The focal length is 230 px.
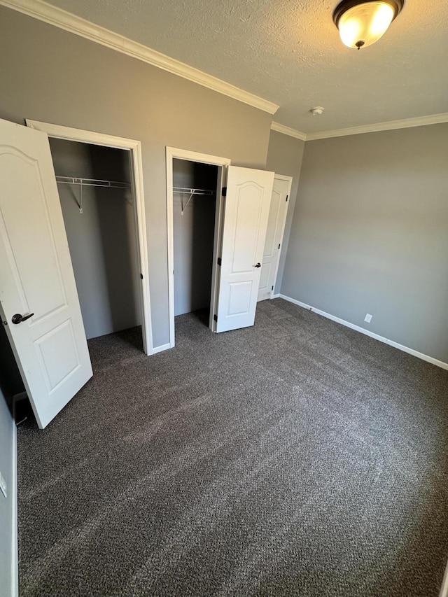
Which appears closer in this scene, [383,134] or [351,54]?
[351,54]

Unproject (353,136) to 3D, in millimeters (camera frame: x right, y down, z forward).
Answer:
(1759, -2200, 3100)

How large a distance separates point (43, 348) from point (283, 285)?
148 inches

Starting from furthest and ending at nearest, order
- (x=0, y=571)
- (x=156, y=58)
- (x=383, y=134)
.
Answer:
(x=383, y=134) > (x=156, y=58) > (x=0, y=571)

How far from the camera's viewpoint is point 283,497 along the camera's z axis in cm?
147

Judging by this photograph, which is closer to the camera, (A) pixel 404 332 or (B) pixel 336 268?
(A) pixel 404 332

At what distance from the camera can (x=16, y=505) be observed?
1317 millimetres

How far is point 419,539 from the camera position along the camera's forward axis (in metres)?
1.33

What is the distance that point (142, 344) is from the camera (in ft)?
9.20

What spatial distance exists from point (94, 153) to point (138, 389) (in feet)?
7.87

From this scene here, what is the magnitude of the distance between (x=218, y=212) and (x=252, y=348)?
1709 mm

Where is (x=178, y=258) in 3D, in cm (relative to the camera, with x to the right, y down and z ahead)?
(-65, -57, 328)

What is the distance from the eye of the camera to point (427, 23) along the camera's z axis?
1271 millimetres

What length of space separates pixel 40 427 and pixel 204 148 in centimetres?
280

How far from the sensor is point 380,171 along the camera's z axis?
9.69 ft

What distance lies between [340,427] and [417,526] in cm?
67

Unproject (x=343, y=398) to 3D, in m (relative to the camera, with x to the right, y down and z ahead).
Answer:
(1.18, 0.99, 2.27)

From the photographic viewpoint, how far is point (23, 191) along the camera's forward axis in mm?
1452

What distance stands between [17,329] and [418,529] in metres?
2.77

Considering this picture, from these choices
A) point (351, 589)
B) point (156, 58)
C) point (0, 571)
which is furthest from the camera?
point (156, 58)

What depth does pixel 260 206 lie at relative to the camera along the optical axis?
2.77 meters

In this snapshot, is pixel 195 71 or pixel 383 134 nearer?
pixel 195 71

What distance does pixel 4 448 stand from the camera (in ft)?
4.65
